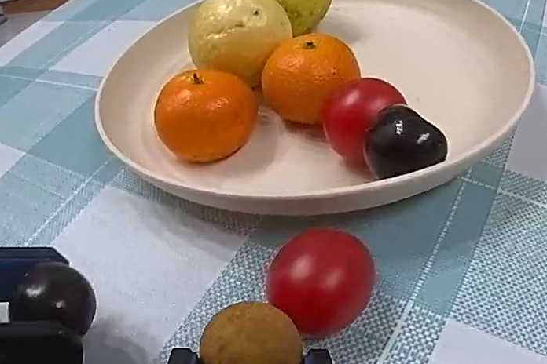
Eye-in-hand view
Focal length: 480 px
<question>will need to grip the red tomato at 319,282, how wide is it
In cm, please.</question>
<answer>2.8 centimeters</answer>
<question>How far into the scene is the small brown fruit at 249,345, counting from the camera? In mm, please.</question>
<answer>115 millimeters</answer>
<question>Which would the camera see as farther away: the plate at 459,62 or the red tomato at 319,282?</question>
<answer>the plate</answer>
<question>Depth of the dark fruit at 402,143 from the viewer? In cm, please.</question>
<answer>13.9 centimeters</answer>
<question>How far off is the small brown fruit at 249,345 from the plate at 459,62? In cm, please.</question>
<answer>17.7 centimeters</answer>
